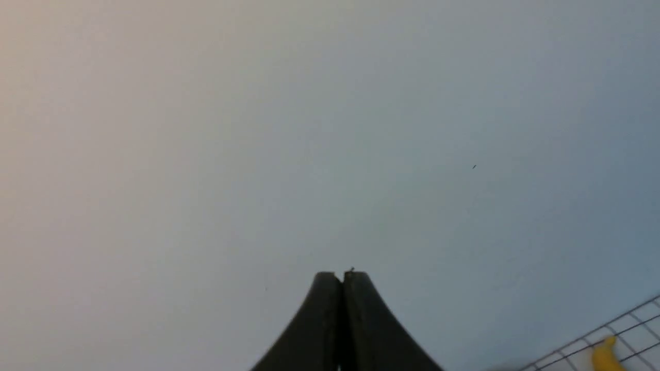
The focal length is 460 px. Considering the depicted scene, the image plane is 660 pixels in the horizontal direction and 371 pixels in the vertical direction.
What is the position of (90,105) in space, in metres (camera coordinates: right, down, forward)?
(-0.186, -0.066, 0.360)

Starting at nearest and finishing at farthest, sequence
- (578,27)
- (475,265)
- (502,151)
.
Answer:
(578,27) → (502,151) → (475,265)

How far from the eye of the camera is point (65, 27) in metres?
0.333

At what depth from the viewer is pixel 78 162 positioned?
376mm

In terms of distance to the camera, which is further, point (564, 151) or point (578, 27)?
point (564, 151)

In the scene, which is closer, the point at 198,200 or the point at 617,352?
the point at 198,200

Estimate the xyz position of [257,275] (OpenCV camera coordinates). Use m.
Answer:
(-0.076, 0.087, 0.475)

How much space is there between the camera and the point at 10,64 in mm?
334

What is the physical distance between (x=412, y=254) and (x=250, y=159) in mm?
222

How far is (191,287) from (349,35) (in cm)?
28.1

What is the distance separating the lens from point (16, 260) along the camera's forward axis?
39.7 centimetres

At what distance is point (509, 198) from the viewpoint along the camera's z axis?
533 millimetres

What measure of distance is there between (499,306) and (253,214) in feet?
1.214

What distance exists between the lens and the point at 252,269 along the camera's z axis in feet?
1.542

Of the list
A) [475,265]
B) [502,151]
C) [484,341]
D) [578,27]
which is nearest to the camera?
[578,27]

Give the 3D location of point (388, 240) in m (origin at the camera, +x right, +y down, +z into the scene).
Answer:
(0.061, 0.054, 0.507)

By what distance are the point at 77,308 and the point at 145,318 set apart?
60 mm

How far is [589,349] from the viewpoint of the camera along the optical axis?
719 mm

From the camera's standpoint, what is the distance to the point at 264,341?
1.719 feet

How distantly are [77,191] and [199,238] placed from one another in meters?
0.109

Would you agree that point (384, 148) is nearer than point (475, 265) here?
Yes

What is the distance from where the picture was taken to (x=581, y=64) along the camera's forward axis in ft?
1.538

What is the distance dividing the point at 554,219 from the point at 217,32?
444 millimetres
